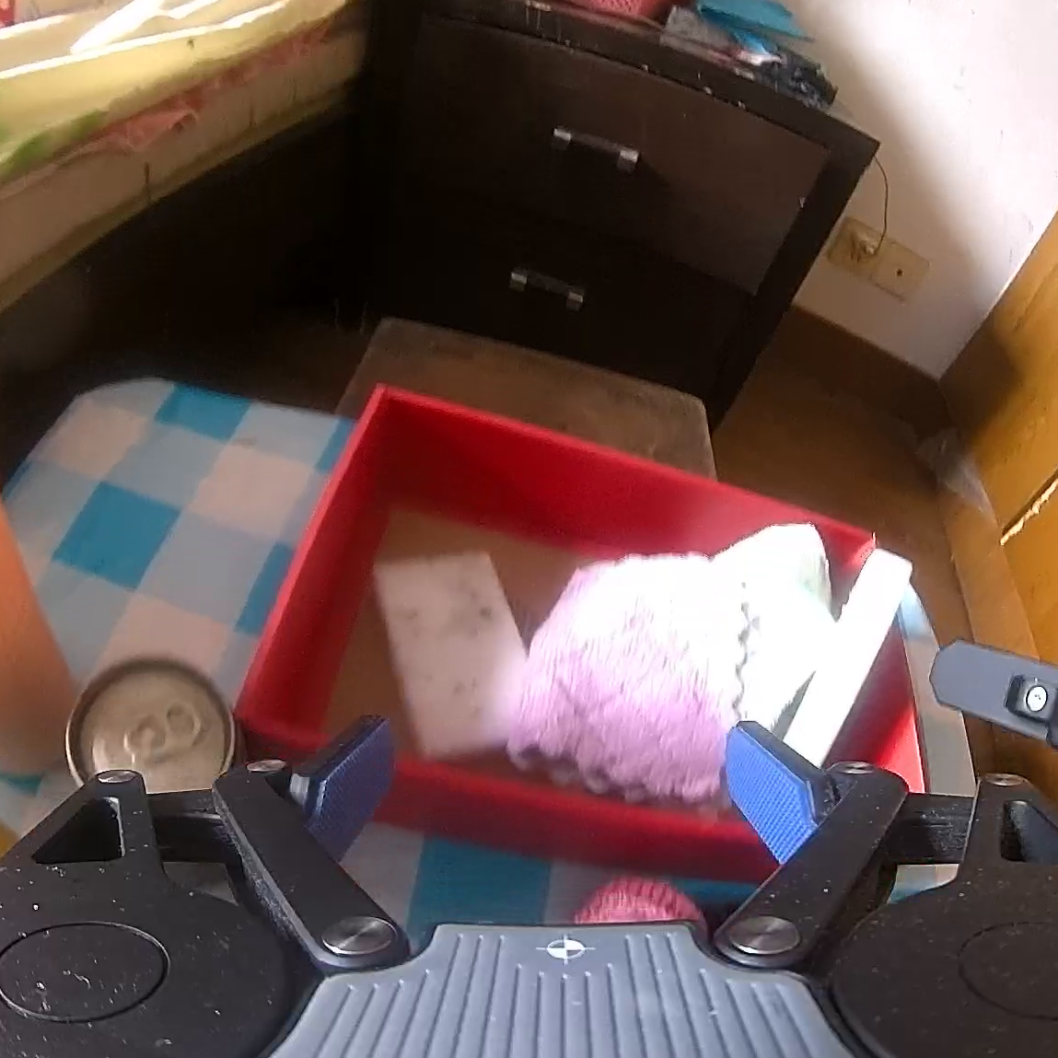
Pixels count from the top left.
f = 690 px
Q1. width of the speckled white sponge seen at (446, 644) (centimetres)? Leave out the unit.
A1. 5.9

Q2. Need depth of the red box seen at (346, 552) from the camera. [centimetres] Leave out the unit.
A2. 29.5

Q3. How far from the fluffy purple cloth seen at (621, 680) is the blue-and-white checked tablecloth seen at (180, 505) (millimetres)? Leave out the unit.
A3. 235

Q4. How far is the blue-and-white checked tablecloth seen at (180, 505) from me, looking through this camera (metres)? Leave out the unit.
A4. 0.311

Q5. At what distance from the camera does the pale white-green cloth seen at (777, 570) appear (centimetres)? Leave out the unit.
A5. 30.8

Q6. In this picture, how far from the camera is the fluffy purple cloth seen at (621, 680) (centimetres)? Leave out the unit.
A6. 28.3

